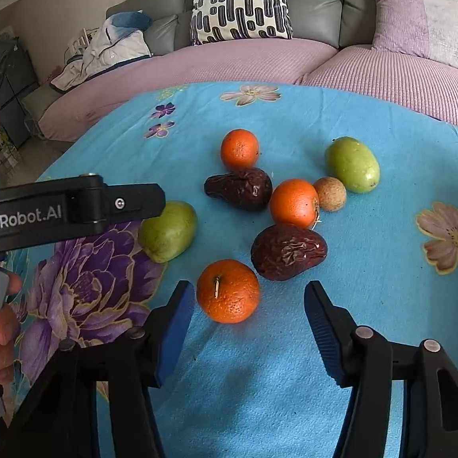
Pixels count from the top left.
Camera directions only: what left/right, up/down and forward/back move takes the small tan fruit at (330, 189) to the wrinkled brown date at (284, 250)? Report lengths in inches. left by 1.5 inches, then down by 1.5 inches, then back by 1.3 inches
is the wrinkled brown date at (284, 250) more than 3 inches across no
